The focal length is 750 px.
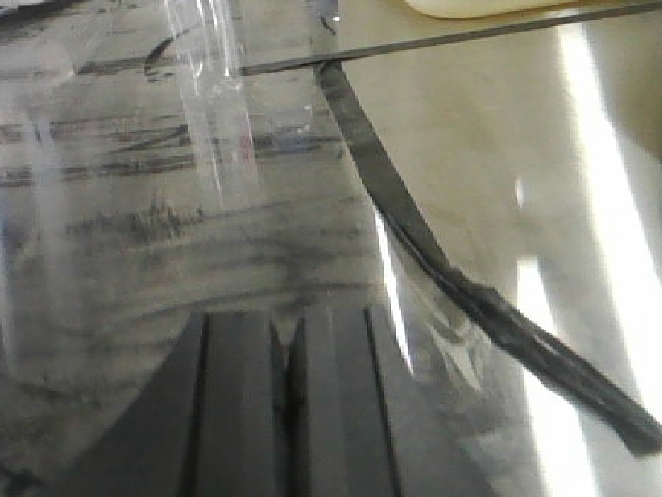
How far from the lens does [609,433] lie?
20.1 cm

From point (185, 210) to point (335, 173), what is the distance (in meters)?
0.068

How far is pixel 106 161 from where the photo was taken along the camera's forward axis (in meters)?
0.365

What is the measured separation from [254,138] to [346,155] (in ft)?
0.174

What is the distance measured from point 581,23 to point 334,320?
0.417 m

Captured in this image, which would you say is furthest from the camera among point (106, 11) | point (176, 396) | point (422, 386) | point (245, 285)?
point (106, 11)

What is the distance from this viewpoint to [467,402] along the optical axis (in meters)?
0.213

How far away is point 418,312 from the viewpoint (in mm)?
247

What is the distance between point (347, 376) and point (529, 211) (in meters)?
0.211

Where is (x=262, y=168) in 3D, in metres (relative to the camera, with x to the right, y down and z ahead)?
(-0.031, -0.036, 0.343)

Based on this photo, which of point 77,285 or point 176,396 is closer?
point 176,396

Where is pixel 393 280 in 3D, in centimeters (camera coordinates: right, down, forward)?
(2.2, 1.1, 26.3)

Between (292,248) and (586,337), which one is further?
(292,248)

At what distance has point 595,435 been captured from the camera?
0.659 feet

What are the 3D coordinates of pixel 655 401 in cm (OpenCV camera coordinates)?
(8.4, 3.9, 20.9)

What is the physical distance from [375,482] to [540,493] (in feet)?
0.399

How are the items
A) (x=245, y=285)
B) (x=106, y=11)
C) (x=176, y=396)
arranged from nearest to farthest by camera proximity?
(x=176, y=396), (x=245, y=285), (x=106, y=11)

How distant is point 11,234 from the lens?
311 millimetres

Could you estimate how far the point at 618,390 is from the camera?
0.213m

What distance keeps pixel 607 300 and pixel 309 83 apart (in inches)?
9.33

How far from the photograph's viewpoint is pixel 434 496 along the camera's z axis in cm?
7.7

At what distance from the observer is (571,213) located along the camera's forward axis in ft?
0.942

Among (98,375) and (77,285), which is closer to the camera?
(98,375)
